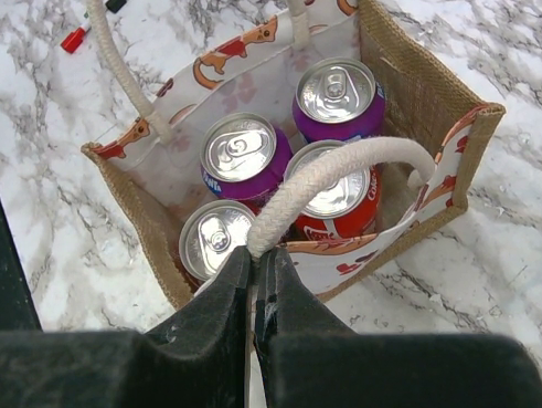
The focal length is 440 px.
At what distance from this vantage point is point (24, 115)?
1.706ft

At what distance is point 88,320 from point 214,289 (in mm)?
347

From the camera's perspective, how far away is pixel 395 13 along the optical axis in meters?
0.445

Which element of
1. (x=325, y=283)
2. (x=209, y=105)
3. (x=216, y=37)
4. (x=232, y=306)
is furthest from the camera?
(x=216, y=37)

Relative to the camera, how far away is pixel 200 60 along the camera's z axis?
0.931 ft

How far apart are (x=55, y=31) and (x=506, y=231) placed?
0.572 m

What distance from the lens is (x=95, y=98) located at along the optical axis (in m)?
0.501

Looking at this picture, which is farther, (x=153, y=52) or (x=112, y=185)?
(x=153, y=52)

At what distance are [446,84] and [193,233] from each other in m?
0.175

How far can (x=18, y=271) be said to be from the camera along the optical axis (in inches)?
17.33

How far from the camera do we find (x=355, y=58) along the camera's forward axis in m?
0.323

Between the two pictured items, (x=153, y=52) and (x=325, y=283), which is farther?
(x=153, y=52)

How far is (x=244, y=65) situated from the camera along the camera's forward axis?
0.982ft

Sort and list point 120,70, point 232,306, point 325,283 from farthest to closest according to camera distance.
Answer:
point 325,283 > point 120,70 > point 232,306

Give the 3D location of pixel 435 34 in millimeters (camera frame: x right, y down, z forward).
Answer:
(164, -168, 426)

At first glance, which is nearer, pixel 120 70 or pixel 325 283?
pixel 120 70

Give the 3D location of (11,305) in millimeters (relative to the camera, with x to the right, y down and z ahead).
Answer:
(-254, 99, 427)

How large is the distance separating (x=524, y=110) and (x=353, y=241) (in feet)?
0.843

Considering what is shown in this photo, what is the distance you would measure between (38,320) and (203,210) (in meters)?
0.247

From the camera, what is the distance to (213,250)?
0.269 metres

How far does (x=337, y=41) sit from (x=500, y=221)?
0.639ft

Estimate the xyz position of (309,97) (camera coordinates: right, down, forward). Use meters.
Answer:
(0.027, -0.073, 0.300)

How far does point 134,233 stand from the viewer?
0.425m
